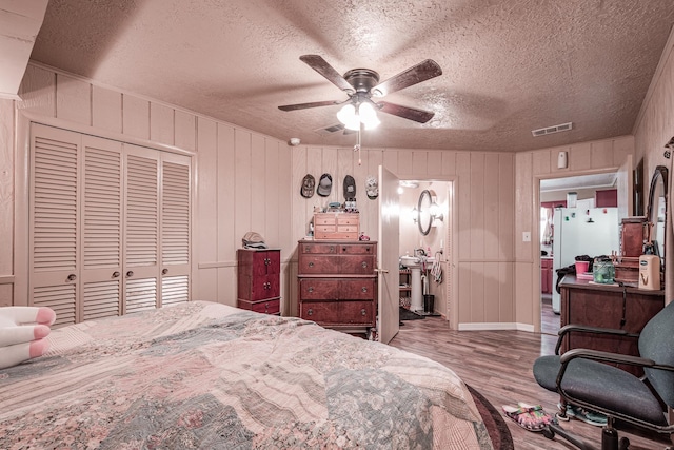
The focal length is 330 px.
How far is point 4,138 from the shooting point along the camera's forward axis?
2.09 meters

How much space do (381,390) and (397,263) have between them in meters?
3.19

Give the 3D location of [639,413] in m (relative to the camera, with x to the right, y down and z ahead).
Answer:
(1.39, 0.87, 1.51)

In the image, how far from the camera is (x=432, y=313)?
528cm

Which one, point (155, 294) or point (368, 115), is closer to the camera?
point (368, 115)

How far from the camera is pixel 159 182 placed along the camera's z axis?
2906 mm

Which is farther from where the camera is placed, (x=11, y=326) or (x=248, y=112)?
(x=248, y=112)

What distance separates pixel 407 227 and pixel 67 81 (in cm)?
520

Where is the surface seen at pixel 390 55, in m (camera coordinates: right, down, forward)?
(0.35, -1.11, 2.14)

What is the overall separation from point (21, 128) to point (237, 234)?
189cm

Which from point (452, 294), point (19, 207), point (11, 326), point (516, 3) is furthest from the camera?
point (452, 294)

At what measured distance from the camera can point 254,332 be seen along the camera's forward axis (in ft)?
5.28

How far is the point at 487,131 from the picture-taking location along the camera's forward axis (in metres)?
3.65

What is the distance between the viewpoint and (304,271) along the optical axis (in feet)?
12.2

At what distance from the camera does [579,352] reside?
64.2 inches

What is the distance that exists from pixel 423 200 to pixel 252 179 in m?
3.27

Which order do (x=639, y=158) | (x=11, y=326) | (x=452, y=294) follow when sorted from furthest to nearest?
(x=452, y=294)
(x=639, y=158)
(x=11, y=326)

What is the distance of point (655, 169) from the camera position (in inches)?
98.8

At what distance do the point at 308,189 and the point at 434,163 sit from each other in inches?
69.8

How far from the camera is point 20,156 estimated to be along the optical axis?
7.03 ft

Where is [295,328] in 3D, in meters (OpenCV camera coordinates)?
(-0.21, 0.53, 1.67)

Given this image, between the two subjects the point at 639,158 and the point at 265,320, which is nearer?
the point at 265,320

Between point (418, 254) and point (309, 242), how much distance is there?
2.80 m
